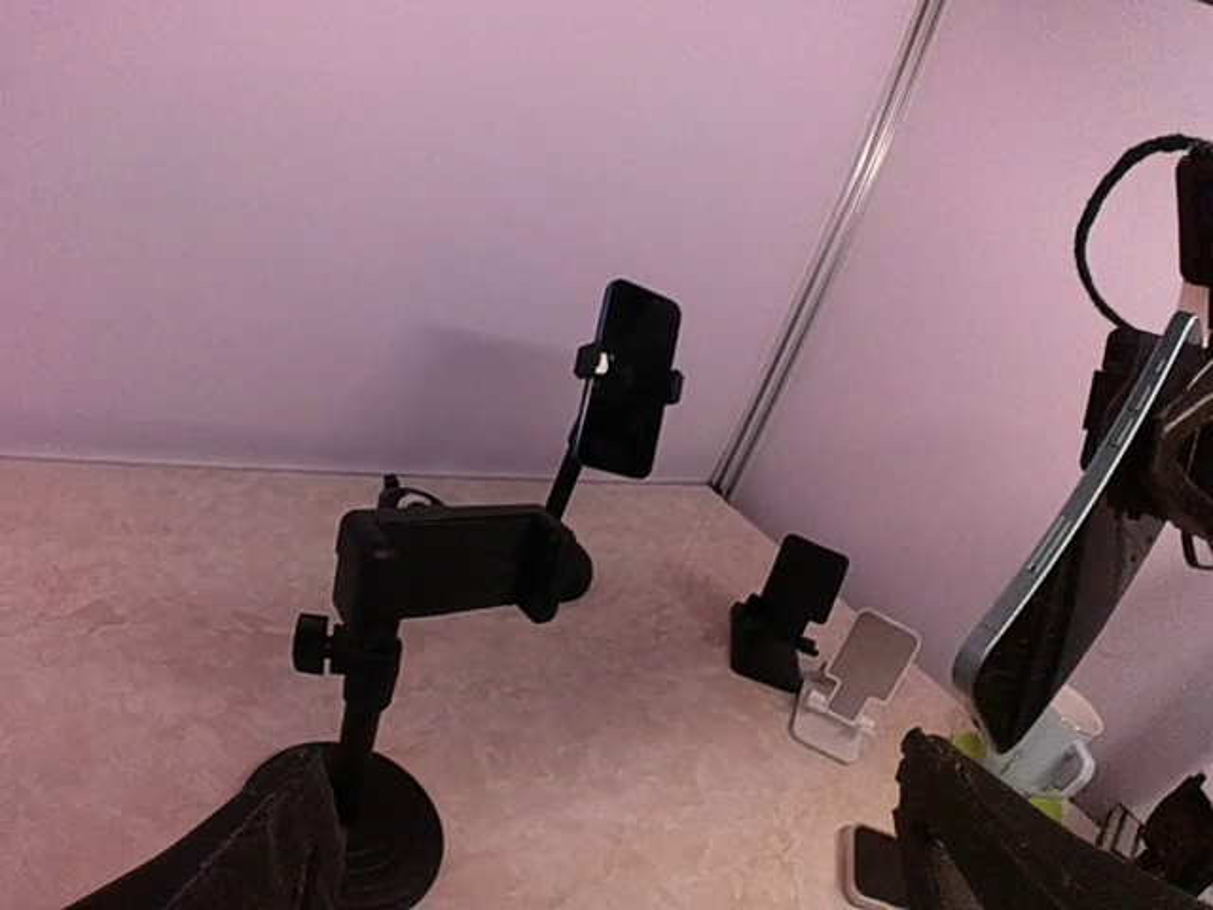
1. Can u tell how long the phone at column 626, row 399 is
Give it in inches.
5.7in
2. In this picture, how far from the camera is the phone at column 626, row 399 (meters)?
0.506m
